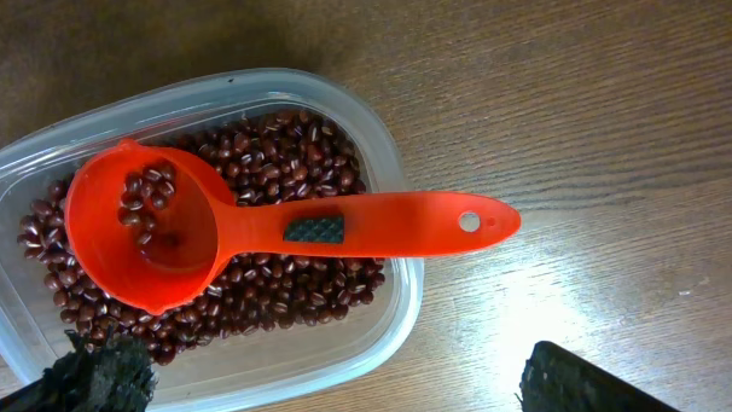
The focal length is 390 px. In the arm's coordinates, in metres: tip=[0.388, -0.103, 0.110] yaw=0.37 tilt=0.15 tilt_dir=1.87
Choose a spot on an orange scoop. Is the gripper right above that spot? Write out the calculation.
Orange scoop: pixel (402, 225)
Spot straight below the gripper: (340, 252)
Gap right in the image ≈ 0.019 m
Gap up in the image ≈ 0.022 m
Image right, in the arm's axes = (cos(yaw), sin(yaw)) = (cos(0.37), sin(0.37)) = (0.932, 0.362)
Image up, in the arm's axes = (-sin(yaw), cos(yaw)) = (-0.362, 0.932)
Move = gap right * image right + gap up * image up = 0.019 * (0.932, 0.362) + 0.022 * (-0.362, 0.932) = (0.010, 0.027) m
Target = tip + move = (0.388, -0.103) + (0.010, 0.027) = (0.398, -0.076) m
Distance to move = sqrt(0.010^2 + 0.027^2) = 0.029 m
Lined up (within 0.02 m)? 0.029 >= 0.02, so no
